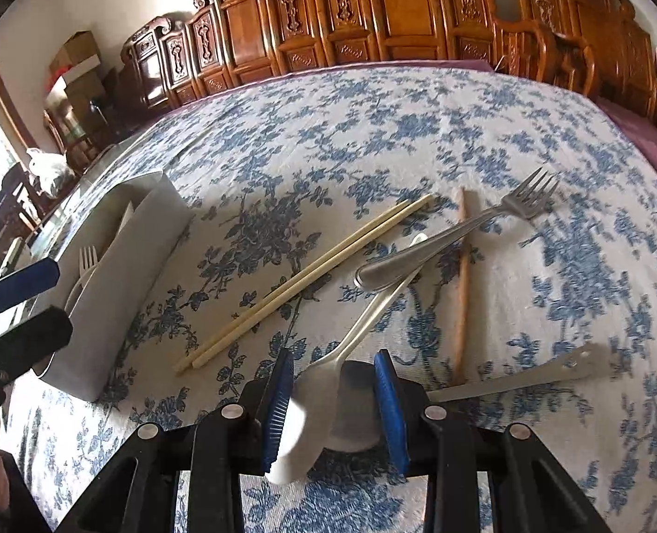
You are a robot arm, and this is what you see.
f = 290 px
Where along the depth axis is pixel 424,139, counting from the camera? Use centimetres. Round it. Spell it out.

Twenty-five centimetres

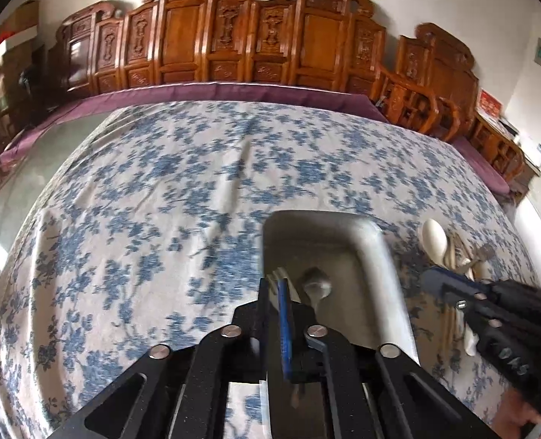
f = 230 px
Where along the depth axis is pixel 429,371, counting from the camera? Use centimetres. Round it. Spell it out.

Seventeen centimetres

